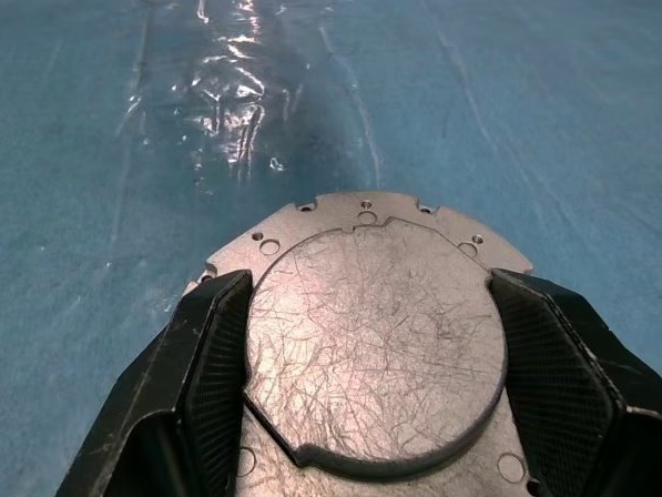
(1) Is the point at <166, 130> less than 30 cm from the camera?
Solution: yes
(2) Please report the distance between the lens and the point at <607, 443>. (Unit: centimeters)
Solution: 6.3 cm
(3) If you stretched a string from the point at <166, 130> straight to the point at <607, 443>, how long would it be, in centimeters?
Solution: 19.2 cm
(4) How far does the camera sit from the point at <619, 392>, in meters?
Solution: 0.062 m
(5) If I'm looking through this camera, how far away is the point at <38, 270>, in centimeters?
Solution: 14.8 cm
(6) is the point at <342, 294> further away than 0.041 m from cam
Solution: yes
